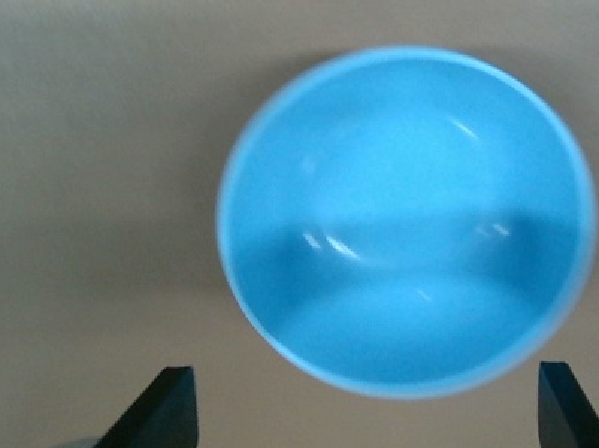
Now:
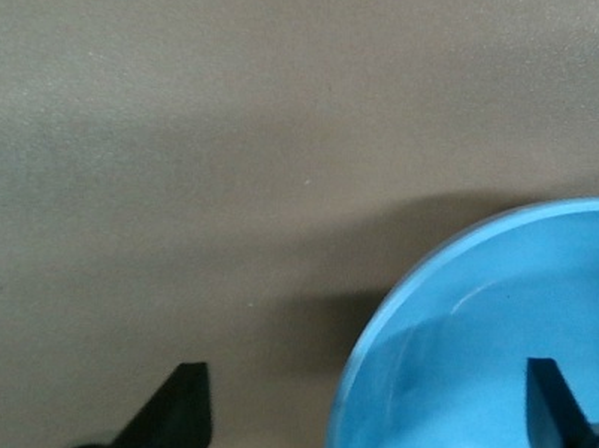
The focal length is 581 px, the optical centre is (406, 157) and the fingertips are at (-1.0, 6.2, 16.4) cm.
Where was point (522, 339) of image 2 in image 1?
[378, 159]
